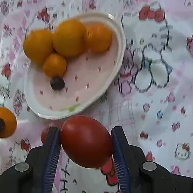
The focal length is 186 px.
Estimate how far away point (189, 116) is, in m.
0.17
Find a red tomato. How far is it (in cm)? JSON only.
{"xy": [86, 145], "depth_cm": 10.8}
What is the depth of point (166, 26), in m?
0.22
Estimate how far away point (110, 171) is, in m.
0.20
